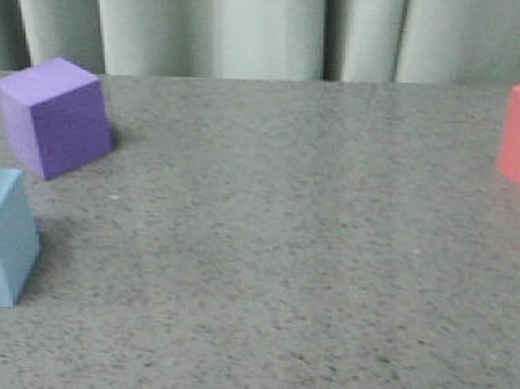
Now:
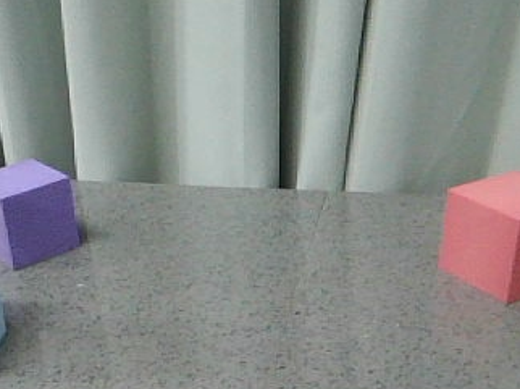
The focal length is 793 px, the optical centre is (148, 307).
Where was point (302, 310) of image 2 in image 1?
[349, 223]
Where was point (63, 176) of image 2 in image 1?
[93, 77]
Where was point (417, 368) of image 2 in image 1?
[471, 287]
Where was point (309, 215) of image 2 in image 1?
[356, 112]
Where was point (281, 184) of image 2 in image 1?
[326, 75]
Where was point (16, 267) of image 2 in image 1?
[48, 177]
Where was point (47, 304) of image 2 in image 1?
[81, 218]
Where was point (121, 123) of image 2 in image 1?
[152, 11]
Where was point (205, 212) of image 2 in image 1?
[244, 110]
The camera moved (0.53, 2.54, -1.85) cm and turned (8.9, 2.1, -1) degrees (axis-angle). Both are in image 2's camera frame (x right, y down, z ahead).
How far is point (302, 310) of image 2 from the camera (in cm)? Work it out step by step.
In image 1: (349, 223)
Lens distortion: small
Without the rotation = (349, 223) rotated by (-8.9, -2.1, 1) degrees = (318, 350)
Parallax in y = 350 - 310 = 40 px
Pixels from centre = 350 - 307 = 43 px
Depth = (focal length * move down - pixels from centre * move ahead) / parallax = (793 * 2.54 - 43 * (-1.85)) / 40 = (2014.22 - (-79.55)) / 40 = 2093.77 / 40 = 52.3 cm
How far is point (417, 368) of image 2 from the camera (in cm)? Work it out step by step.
In image 1: (471, 287)
Lens distortion: small
Without the rotation = (471, 287) rotated by (-8.9, -2.1, 1) degrees = (439, 416)
Parallax in y = 416 - 368 = 48 px
Pixels from centre = 416 - 307 = 109 px
Depth = (focal length * move down - pixels from centre * move ahead) / parallax = (793 * 2.54 - 109 * (-1.85)) / 48 = (2014.22 - (-201.65)) / 48 = 2215.87 / 48 = 46.2 cm
